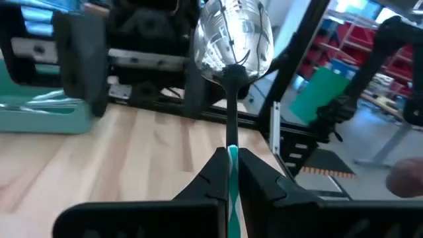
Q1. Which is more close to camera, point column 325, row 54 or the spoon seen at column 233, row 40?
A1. the spoon seen at column 233, row 40

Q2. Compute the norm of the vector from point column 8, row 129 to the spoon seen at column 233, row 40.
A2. 16.9 inches

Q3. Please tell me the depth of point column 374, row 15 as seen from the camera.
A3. 138.4 inches

